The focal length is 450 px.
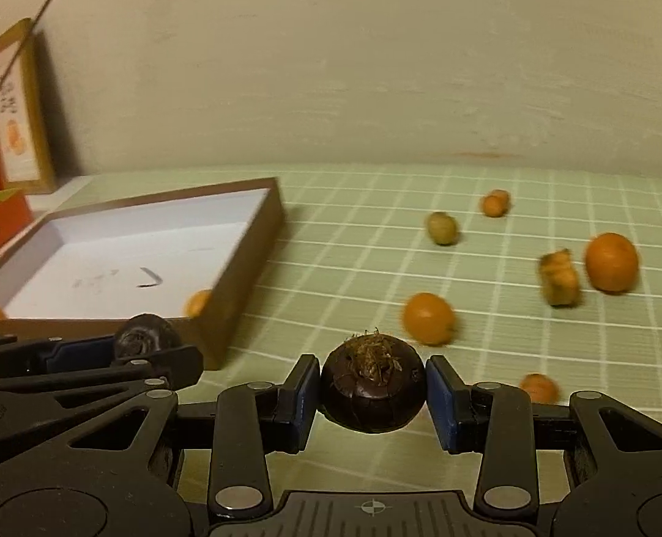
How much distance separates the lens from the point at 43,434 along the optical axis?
94 mm

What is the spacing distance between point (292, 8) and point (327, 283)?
13.74 inches

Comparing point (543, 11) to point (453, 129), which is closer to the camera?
point (543, 11)

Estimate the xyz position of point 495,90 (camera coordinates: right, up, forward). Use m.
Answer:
(0.176, 0.194, 0.450)

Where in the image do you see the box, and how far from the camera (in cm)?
(246, 274), 34.9 cm

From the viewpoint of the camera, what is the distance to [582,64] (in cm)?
39.0

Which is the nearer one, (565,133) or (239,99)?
(565,133)

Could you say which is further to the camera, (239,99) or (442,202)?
(239,99)

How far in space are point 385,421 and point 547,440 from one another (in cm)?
5.0

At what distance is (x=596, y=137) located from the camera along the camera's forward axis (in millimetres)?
426

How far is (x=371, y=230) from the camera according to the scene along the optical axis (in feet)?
1.34

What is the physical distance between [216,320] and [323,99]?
1.143 feet

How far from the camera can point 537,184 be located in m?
0.43

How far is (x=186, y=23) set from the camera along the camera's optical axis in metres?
0.55

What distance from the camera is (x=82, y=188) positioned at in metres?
0.68

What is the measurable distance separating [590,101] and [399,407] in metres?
0.44

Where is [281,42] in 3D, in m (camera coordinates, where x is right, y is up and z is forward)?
(-0.066, 0.278, 0.516)

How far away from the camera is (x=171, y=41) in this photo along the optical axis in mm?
571
